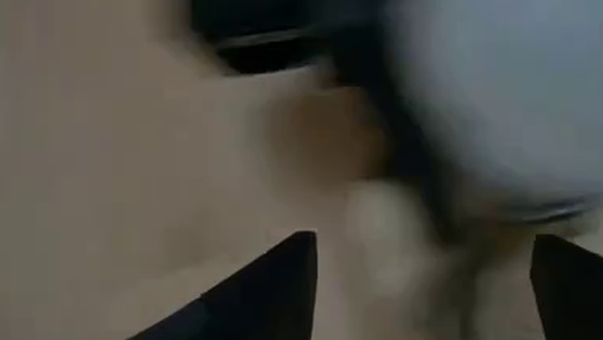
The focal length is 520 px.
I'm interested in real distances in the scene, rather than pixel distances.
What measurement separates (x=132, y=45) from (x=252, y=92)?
0.215 ft

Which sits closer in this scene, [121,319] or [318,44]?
[318,44]

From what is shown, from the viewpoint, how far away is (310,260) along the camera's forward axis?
9.6cm

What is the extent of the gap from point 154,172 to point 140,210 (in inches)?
0.67

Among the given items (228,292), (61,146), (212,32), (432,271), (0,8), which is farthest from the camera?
(0,8)

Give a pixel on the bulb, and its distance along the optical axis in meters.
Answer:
(578, 45), 0.080 meters

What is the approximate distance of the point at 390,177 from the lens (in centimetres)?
20.9

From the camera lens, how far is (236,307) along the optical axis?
0.074m

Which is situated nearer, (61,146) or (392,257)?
(392,257)

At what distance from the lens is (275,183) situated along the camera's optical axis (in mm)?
218

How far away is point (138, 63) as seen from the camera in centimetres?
25.1

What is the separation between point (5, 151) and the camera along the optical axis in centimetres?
24.5

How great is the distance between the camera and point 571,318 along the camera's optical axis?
82 mm

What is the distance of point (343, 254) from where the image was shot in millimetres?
202

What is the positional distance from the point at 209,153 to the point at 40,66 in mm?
97

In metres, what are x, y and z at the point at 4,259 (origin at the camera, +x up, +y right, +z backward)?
(-0.036, -0.118, -0.227)

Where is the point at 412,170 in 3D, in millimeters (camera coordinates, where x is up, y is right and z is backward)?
(0, 43, -197)

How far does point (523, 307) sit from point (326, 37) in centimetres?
12.0
